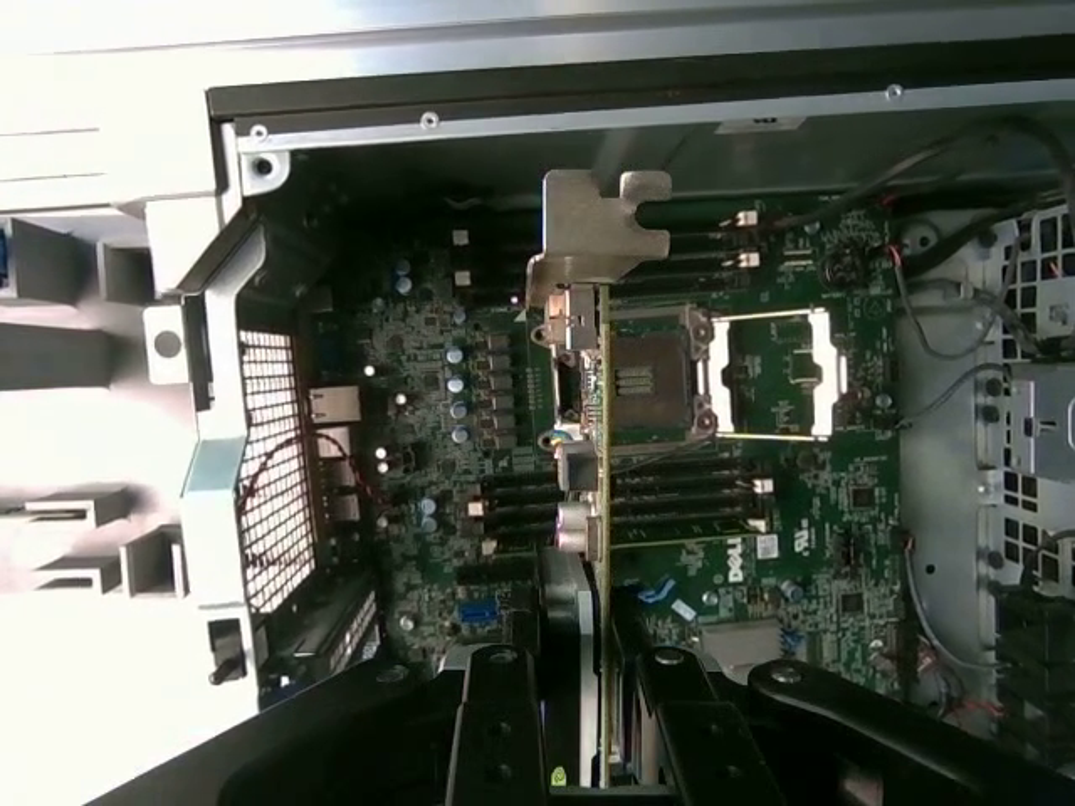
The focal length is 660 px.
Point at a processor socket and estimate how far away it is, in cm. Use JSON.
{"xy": [652, 373], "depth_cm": 34.6}
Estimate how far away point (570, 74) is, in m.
0.191
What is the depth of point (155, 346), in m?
0.210
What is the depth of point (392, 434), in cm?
34.6
